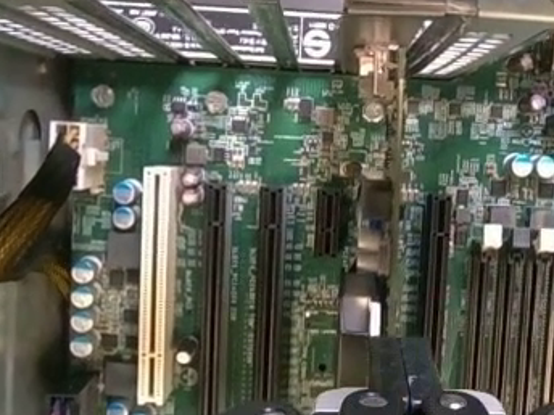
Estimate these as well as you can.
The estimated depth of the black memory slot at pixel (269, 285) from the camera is 237 mm.
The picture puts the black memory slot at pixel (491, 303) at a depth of 241 mm.
